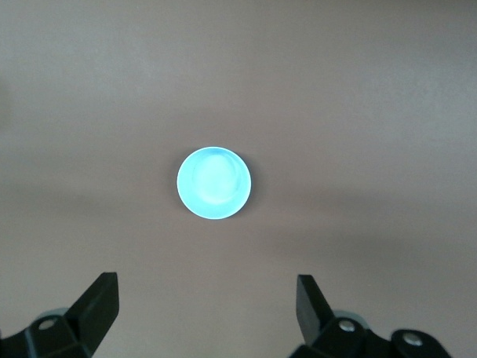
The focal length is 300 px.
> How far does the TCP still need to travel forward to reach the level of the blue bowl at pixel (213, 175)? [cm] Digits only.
36.9
